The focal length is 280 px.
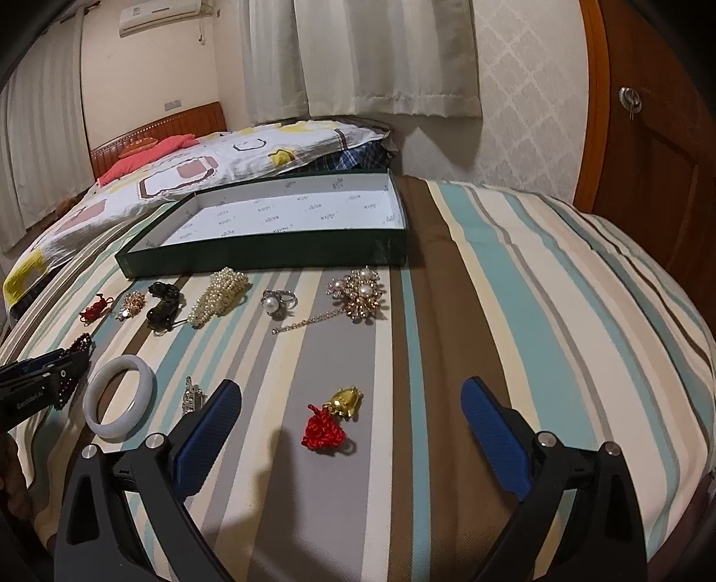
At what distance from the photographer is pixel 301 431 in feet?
0.409

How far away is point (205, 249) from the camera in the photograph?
0.222 metres

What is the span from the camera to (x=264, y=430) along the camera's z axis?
0.412 ft

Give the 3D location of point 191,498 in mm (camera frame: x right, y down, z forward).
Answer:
(-77, 93, 92)

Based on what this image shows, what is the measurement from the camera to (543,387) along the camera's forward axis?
4.99 inches

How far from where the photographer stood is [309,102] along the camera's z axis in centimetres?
106.5

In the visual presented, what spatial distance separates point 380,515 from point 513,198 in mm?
438

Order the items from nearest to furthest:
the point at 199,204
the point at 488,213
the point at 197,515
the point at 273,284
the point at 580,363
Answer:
1. the point at 197,515
2. the point at 580,363
3. the point at 273,284
4. the point at 488,213
5. the point at 199,204

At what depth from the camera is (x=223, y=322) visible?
0.618 feet

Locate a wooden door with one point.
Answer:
(663, 148)

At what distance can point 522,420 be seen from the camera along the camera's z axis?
0.075 meters

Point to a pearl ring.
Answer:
(278, 301)

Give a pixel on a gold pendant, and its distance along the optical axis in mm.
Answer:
(344, 401), 131 mm

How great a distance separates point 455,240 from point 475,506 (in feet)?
0.759

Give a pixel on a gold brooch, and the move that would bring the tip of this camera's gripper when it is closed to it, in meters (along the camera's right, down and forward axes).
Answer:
(360, 291), offset (0.006, -0.046, 0.053)

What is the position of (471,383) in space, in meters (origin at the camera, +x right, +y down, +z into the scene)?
(0.052, 0.033, 0.105)

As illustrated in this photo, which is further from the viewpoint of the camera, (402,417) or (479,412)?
(402,417)

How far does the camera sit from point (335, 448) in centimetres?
11.7

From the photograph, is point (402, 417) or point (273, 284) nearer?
point (402, 417)

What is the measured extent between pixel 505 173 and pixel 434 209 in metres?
0.599

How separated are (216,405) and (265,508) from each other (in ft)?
0.179
